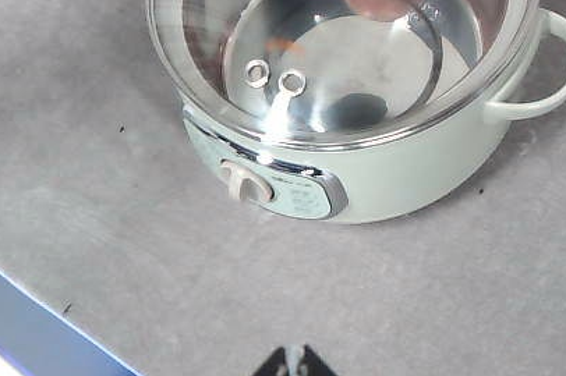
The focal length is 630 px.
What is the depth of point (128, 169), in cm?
52.3
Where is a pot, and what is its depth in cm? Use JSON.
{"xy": [343, 103], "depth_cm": 47.1}
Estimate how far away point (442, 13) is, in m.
0.47
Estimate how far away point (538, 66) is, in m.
0.49
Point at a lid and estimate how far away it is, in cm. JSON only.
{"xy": [308, 35], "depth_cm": 50.5}
